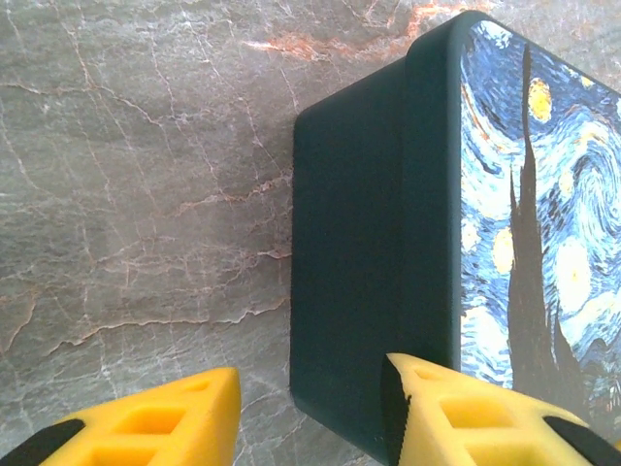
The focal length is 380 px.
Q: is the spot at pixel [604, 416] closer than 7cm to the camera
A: no
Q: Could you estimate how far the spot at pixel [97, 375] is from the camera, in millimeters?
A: The spot at pixel [97, 375] appears at a camera distance of 112mm.
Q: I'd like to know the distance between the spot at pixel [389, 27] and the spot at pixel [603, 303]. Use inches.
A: distance from the spot at pixel [389, 27] to the spot at pixel [603, 303] is roughly 5.8in
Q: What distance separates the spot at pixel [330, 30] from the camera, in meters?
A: Looking through the camera, the spot at pixel [330, 30] is about 0.163m away.
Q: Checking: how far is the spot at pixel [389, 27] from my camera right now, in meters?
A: From where the picture was taken, the spot at pixel [389, 27] is about 0.184m away.
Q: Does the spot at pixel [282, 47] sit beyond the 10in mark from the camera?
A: no
